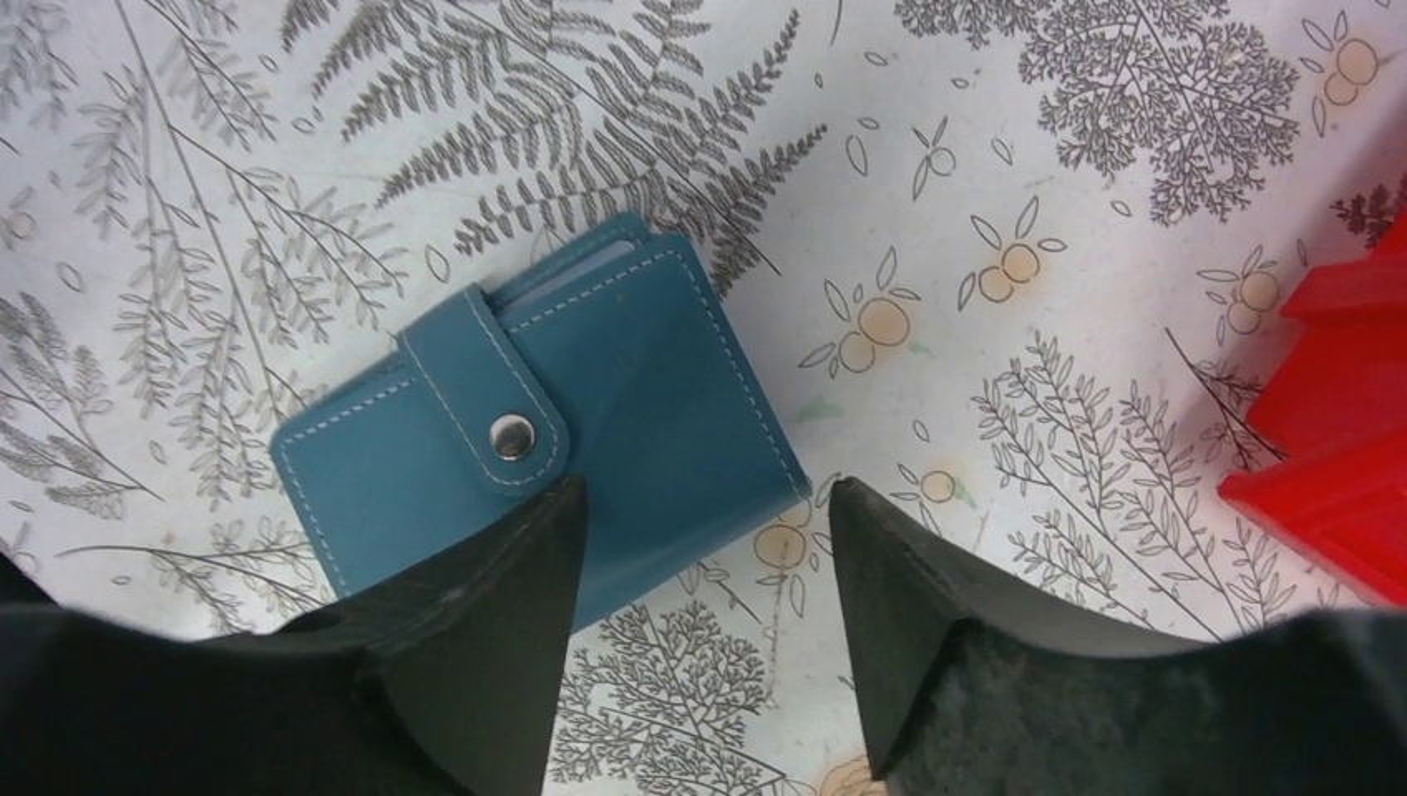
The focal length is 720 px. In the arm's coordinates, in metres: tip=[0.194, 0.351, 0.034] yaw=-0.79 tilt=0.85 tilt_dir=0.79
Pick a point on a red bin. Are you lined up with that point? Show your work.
Red bin: pixel (1326, 481)
Spot straight below the gripper: (707, 490)
Gap right in the image ≈ 0.119 m
Gap up in the image ≈ 0.004 m
Image right, in the arm's axes = (cos(yaw), sin(yaw)) = (cos(-0.79), sin(-0.79)) = (0.704, -0.710)
Image up, in the arm's axes = (-sin(yaw), cos(yaw)) = (0.710, 0.704)
Move = gap right × image right + gap up × image up = 0.119 × (0.704, -0.710) + 0.004 × (0.710, 0.704) = (0.087, -0.082) m
Target = tip + move = (0.194, 0.351) + (0.087, -0.082) = (0.281, 0.269) m
Distance to move = √(0.087² + (-0.082)²) = 0.120 m
Lined up (within 0.02 m)? 0.120 ≥ 0.02, so no
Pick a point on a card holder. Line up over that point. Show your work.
Card holder: pixel (647, 383)
Spot straight below the gripper: (707, 490)
Gap right in the image ≈ -0.013 m
Gap up in the image ≈ 0.023 m
Image right, in the arm's axes = (cos(yaw), sin(yaw)) = (cos(-0.79), sin(-0.79)) = (0.704, -0.710)
Image up, in the arm's axes = (-sin(yaw), cos(yaw)) = (0.710, 0.704)
Move = gap right × image right + gap up × image up = -0.013 × (0.704, -0.710) + 0.023 × (0.710, 0.704) = (0.007, 0.025) m
Target = tip + move = (0.194, 0.351) + (0.007, 0.025) = (0.201, 0.376) m
Distance to move = √(0.007² + 0.025²) = 0.026 m
Lined up to begin with (within 0.02 m)? 0.026 ≥ 0.02, so no
